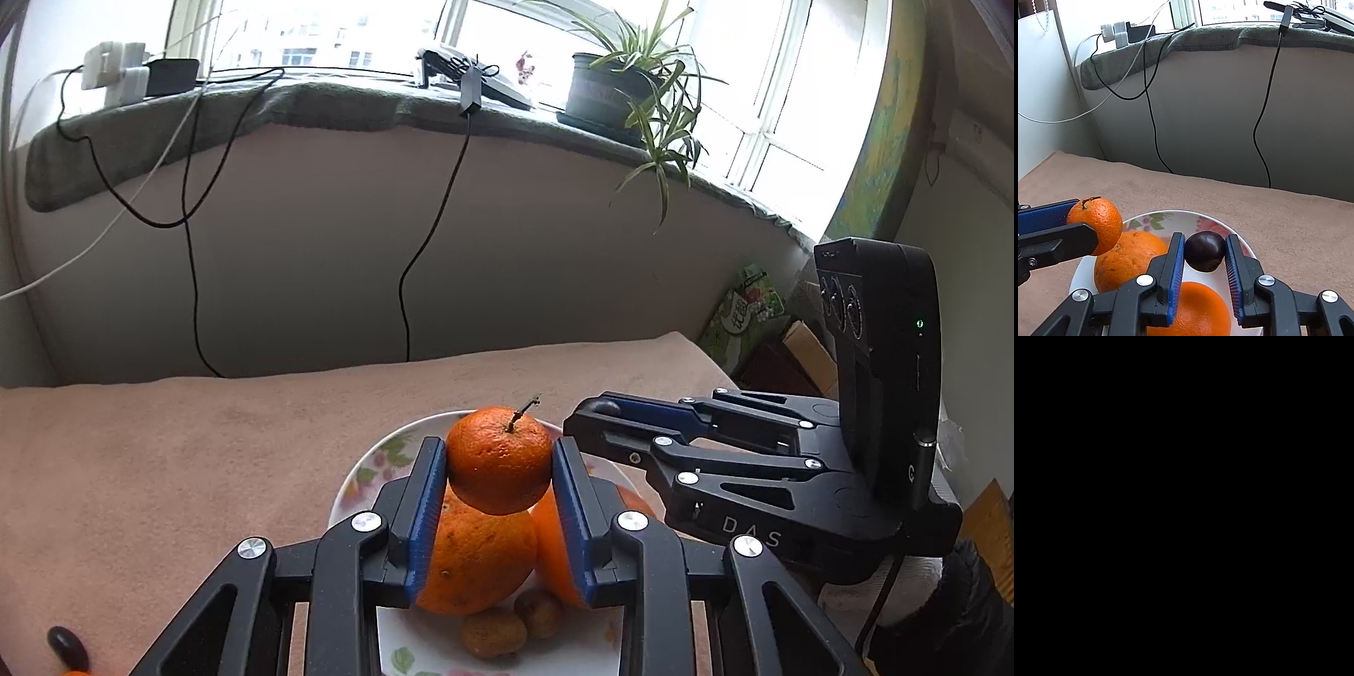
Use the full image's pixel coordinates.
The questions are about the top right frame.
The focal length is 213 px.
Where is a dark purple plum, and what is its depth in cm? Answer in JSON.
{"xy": [1204, 250], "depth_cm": 10.7}
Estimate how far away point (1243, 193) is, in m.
0.26
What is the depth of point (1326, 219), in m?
0.21
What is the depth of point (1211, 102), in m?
0.35
